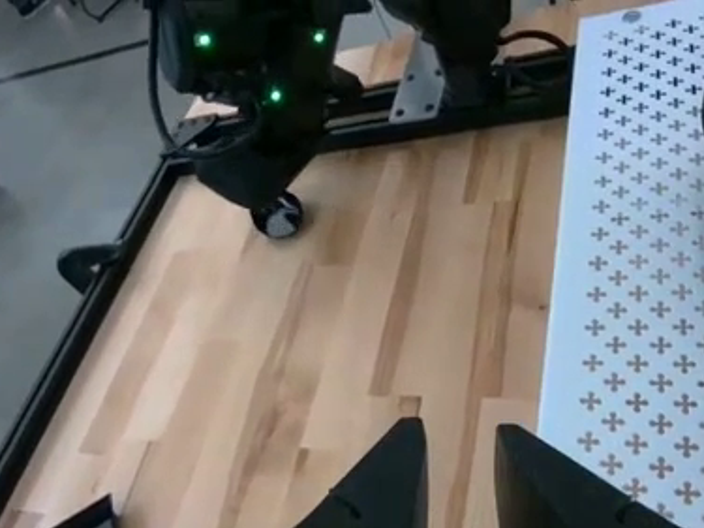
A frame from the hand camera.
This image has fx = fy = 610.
> In gripper-forward terms, how far away is the white board at pixel (648, 337) from the tips (centimeters)? Tell me briefly.
12.0 centimeters forward.
> how far is the white board at pixel (648, 337) off the gripper centerline, left or right (centimeters)? Tell me briefly.
8.0 centimeters to the right, approximately.
